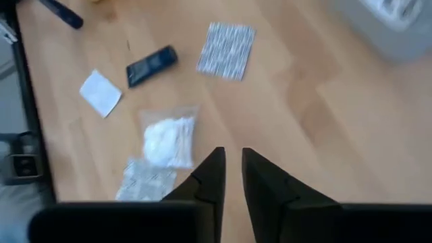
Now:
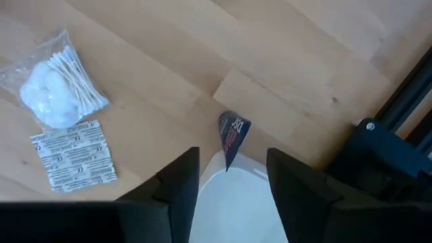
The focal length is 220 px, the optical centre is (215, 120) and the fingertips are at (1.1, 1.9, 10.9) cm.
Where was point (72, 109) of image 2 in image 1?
[168, 157]
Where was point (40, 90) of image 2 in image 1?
[159, 135]
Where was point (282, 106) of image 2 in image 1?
out of view
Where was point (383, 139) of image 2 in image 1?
out of view
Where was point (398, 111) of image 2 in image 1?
out of view
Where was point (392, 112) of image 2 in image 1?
out of view
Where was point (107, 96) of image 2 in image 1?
[194, 162]
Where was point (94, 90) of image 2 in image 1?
[189, 153]
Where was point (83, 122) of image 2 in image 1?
[167, 169]
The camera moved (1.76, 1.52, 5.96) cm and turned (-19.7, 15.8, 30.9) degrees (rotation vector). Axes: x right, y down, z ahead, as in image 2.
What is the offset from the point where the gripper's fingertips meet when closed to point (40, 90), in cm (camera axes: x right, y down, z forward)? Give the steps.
In image 1: (159, 135)
Lens distortion: small
Without the rotation = (159, 135) rotated by (19.7, -15.8, -30.9) degrees = (86, 107)
Disparity in x = 86 − 40 = 46 px
Pixels from centre = 86 − 215 = -129 px
Depth = (focal length × move right − pixels from centre × move ahead) / disparity = (220 × 1.76 − (-129) × 5.96) / 46 = (387.2 − (-768.84)) / 46 = 1156.04 / 46 = 25.1 cm
Right of the camera ≈ -20.1 cm
Down from the camera ≈ -3.5 cm
Offset = (right, down, depth) − fingertips = (-20.1, -3.5, 25.1) − (1.1, 1.9, 10.9) = (-21.2, -5.4, 14.2) cm
Would closing now pinch that exact spot? no
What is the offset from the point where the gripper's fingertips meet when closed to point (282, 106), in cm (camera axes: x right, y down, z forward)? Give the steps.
In image 1: out of view, so can't triangulate
Estimated depth ≈ 27.7 cm
Right of the camera = (x − centre x) × depth / focal length = (282 − 215) × 27.7 / 220 = 8.4 cm
Down from the camera = (y − centre y) × depth / focal length = (106 − 120) × 27.7 / 220 = -1.8 cm
Offset = (right, down, depth) − fingertips = (8.4, -1.8, 27.7) − (1.1, 1.9, 10.9) = (7.3, -3.7, 16.8) cm
Would closing now pinch that exact spot? no
